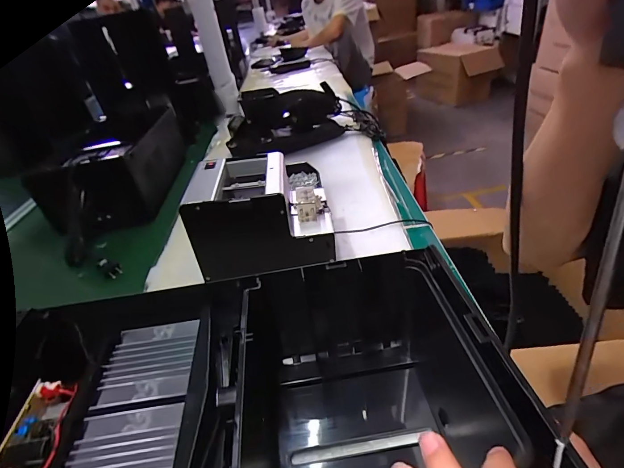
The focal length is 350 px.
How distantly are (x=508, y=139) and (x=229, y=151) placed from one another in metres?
2.195

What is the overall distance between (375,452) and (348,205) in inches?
16.01

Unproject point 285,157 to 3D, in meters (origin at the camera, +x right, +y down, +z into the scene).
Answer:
(-0.061, -0.180, 0.828)

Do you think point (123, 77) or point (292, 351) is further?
point (123, 77)

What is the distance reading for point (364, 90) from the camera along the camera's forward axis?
2.315m

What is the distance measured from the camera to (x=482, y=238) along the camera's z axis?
104.5 cm

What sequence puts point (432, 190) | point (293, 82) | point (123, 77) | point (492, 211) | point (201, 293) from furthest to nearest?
point (432, 190)
point (293, 82)
point (492, 211)
point (123, 77)
point (201, 293)

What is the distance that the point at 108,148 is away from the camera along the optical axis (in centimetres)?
76.7

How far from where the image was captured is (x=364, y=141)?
0.865m

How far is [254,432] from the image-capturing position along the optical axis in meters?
0.326

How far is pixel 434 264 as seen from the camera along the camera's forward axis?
0.985 ft

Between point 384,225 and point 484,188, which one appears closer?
point 384,225

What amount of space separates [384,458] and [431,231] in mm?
349

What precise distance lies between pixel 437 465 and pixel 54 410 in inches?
11.46

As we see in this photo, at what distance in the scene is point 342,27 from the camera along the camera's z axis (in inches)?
75.75

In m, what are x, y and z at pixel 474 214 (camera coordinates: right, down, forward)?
(0.537, -0.066, 1.163)

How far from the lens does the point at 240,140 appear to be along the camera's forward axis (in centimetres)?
83.3

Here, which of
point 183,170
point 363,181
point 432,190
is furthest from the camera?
point 432,190

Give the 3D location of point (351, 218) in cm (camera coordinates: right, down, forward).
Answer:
(6.8, -2.7, 60.7)

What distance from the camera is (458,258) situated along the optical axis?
104.3cm

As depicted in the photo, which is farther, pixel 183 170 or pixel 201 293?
pixel 183 170

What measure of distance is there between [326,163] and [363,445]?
592 mm

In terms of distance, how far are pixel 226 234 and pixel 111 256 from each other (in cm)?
31.5
